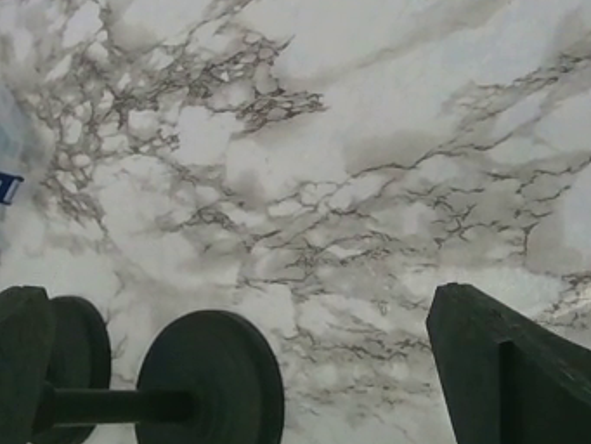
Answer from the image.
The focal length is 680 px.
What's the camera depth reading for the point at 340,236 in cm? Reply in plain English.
The point at 340,236 sits 36 cm from the camera.

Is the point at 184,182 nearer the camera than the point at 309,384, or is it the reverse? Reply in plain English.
Looking at the point at 184,182 and the point at 309,384, what sits nearer the lens is the point at 309,384.

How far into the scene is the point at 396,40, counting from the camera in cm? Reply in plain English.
As far as I can tell, the point at 396,40 is 36 cm from the camera.

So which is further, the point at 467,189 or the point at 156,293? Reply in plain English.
From the camera's viewpoint, the farther of the point at 467,189 and the point at 156,293 is the point at 156,293.

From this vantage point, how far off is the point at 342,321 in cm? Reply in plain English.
The depth of the point at 342,321 is 35 cm.

